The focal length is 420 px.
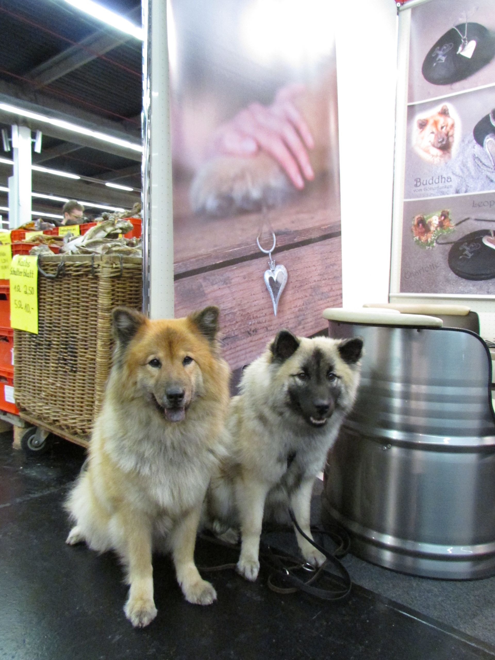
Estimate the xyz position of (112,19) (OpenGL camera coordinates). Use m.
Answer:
(-1.39, 3.18, -4.31)

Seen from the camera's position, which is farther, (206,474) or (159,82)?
(159,82)

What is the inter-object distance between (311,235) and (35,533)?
1.94 metres

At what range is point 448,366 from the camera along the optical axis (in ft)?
4.94

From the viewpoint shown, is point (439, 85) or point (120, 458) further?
point (439, 85)

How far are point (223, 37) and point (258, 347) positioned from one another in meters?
1.47

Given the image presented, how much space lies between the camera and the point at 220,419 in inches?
56.6

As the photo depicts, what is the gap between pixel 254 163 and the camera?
2088mm

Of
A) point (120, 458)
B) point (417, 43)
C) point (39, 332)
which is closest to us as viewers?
point (120, 458)

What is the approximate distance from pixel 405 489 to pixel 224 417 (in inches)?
28.9

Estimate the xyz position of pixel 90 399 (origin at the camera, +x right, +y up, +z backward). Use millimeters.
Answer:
(-761, -336, -2043)

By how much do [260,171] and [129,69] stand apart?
16.7 ft

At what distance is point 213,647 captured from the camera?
3.85 ft

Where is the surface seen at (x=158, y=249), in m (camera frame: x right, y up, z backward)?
(-0.40, 0.36, -1.87)

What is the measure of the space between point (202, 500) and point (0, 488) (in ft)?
4.16

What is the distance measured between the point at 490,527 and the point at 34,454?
2.38 metres

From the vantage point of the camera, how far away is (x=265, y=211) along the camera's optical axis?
2141 mm

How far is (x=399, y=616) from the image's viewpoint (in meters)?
1.33

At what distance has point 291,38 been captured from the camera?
2.25m

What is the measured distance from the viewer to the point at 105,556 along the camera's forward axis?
1605mm

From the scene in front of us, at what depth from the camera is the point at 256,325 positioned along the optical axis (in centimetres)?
214

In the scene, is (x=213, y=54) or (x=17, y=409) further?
(x=17, y=409)

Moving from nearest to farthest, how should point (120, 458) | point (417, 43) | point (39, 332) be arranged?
point (120, 458) → point (39, 332) → point (417, 43)
